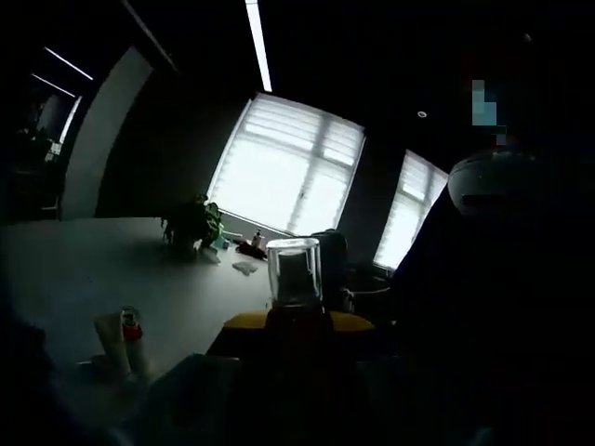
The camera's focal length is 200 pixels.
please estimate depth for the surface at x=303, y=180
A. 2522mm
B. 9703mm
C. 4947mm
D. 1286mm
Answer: A
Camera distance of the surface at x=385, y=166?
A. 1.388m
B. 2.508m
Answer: B
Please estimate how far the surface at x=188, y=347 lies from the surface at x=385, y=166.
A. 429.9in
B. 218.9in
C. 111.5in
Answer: C
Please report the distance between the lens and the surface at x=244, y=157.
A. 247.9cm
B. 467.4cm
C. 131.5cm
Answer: A
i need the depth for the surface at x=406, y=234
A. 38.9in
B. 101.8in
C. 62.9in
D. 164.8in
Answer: B
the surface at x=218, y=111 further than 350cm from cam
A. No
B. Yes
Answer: A
